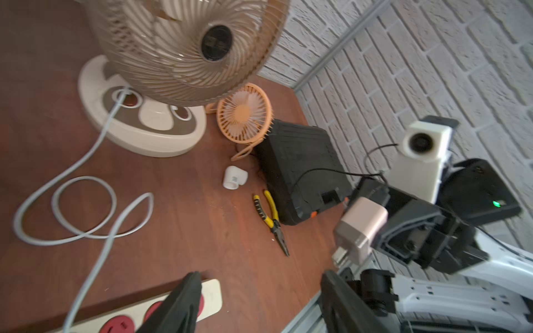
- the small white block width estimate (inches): 2.0
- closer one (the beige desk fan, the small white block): beige desk fan
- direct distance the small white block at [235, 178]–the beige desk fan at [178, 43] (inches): 9.8
